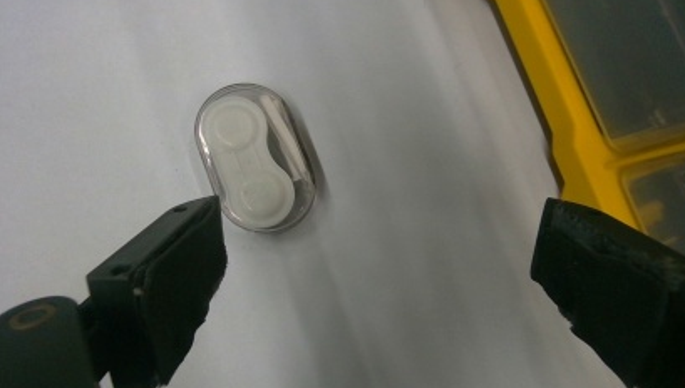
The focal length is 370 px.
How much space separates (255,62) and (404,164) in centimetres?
8.6

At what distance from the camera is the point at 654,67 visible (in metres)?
0.138

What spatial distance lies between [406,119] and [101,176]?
0.140m

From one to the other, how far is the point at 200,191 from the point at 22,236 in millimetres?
71

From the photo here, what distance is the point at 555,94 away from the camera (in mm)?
173

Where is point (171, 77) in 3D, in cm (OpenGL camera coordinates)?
(-7.8, 5.3, -16.5)

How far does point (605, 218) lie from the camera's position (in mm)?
78

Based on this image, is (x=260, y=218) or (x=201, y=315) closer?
(x=201, y=315)

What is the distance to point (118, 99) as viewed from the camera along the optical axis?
16.0cm

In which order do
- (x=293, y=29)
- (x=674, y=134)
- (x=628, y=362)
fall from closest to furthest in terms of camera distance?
(x=628, y=362)
(x=674, y=134)
(x=293, y=29)

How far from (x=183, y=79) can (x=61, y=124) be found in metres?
0.054

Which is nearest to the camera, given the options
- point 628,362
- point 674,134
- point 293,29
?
point 628,362

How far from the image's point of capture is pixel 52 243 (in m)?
0.147

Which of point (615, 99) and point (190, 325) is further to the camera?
point (615, 99)

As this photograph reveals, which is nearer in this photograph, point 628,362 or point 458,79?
point 628,362

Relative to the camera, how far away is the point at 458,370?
167 millimetres

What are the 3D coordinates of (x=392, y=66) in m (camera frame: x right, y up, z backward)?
(0.025, 0.065, -0.184)

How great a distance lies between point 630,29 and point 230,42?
0.168 metres

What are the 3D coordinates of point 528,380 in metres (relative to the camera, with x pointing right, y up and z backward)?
(0.089, -0.089, -0.172)

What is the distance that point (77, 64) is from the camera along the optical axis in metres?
0.159

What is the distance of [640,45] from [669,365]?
13.2cm

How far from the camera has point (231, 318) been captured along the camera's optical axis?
15.5 cm

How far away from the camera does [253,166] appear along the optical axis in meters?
0.147
